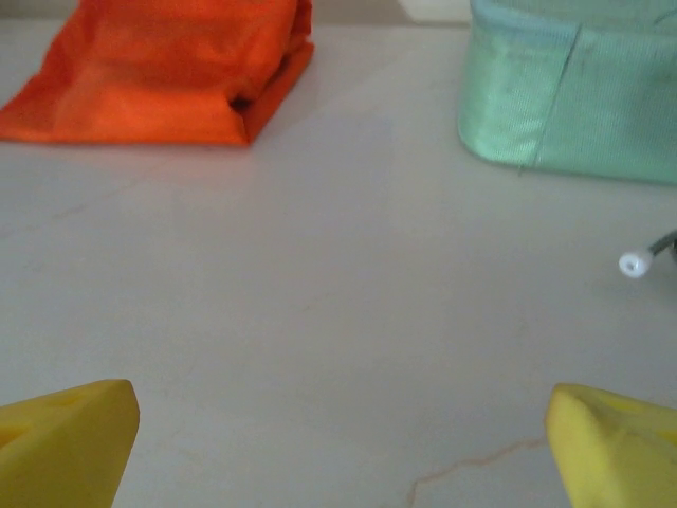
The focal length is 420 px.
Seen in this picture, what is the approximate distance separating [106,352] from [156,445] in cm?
5.7

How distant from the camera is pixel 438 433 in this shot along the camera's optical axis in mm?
164

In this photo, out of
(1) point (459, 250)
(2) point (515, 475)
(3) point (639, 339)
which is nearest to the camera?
(2) point (515, 475)

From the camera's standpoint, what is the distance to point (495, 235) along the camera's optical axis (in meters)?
0.230

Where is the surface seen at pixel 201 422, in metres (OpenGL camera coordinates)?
(-0.057, -0.071, -0.174)

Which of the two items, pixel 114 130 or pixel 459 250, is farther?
pixel 114 130

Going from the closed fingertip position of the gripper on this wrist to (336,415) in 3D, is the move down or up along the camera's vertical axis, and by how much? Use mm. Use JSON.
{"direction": "down", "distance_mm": 33}

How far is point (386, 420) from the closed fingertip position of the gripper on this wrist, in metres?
0.084

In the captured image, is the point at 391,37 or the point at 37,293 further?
the point at 391,37

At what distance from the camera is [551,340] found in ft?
0.611

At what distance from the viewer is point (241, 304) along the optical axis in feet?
0.697

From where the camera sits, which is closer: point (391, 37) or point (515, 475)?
point (515, 475)

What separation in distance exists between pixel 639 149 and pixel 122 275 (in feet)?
0.981

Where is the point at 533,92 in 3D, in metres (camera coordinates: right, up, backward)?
(0.108, 0.089, -0.227)

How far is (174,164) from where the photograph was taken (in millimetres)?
296

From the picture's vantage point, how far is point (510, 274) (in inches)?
8.34

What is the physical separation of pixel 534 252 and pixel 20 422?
22.0 cm

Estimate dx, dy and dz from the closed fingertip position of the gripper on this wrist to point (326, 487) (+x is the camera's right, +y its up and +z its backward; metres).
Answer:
(-0.005, -0.054, -0.060)

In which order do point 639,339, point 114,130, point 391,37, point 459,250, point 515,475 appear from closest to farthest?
point 515,475 < point 639,339 < point 459,250 < point 114,130 < point 391,37

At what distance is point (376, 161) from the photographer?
0.281 m

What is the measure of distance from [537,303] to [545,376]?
0.124 feet

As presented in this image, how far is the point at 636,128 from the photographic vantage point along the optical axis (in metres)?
0.224

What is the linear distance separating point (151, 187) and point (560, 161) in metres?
0.262

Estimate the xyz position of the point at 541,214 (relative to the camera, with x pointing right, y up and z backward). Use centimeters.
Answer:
(11.8, 2.3, -23.8)

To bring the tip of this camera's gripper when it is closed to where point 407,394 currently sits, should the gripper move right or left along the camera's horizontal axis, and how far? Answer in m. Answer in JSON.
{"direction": "right", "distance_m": 0.029}

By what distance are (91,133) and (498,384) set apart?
12.55 inches

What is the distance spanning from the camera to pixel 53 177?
298 mm
